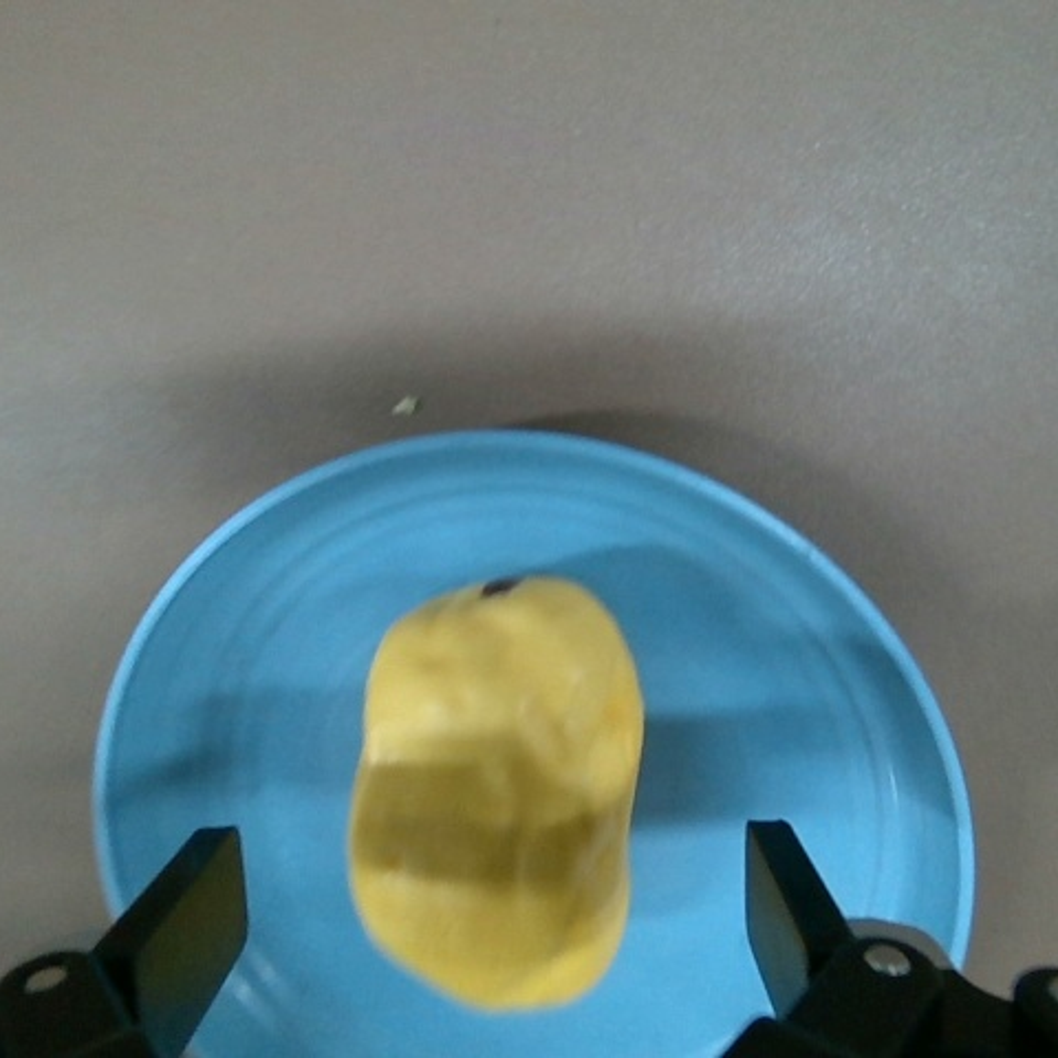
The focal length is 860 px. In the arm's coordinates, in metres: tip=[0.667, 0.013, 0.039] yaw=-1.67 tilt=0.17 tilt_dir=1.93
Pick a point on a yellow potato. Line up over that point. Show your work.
Yellow potato: pixel (505, 710)
Going straight down, the gripper lands at: (495, 842)
Error right in the picture ~ 0.002 m
Error up in the picture ~ 0.025 m
Picture right, in the arm's axes = (cos(yaw), sin(yaw)) = (cos(-1.67), sin(-1.67)) = (-0.099, -0.995)
Picture up, in the arm's axes = (-sin(yaw), cos(yaw)) = (0.995, -0.099)
Move = error right * picture right + error up * picture up = 0.002 * (-0.099, -0.995) + 0.025 * (0.995, -0.099) = (0.025, -0.004) m
Goal = tip + move = (0.667, 0.013) + (0.025, -0.004) = (0.692, 0.009) m
Length of the move = sqrt(0.025**2 + (-0.004)**2) = 0.025 m
Lined up before the move (within 0.02 m)? 0.025 >= 0.02, so no
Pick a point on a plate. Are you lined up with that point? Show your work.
Plate: pixel (790, 704)
Going straight down, the gripper lands at: (495, 842)
Error right in the picture ~ 0.060 m
Error up in the picture ~ 0.014 m
Picture right, in the arm's axes = (cos(yaw), sin(yaw)) = (cos(-1.67), sin(-1.67)) = (-0.099, -0.995)
Picture up, in the arm's axes = (-sin(yaw), cos(yaw)) = (0.995, -0.099)
Move = error right * picture right + error up * picture up = 0.060 * (-0.099, -0.995) + 0.014 * (0.995, -0.099) = (0.008, -0.061) m
Goal = tip + move = (0.667, 0.013) + (0.008, -0.061) = (0.675, -0.048) m
Length of the move = sqrt(0.008**2 + (-0.061)**2) = 0.062 m
Lined up (within 0.02 m)? 0.062 >= 0.02, so no
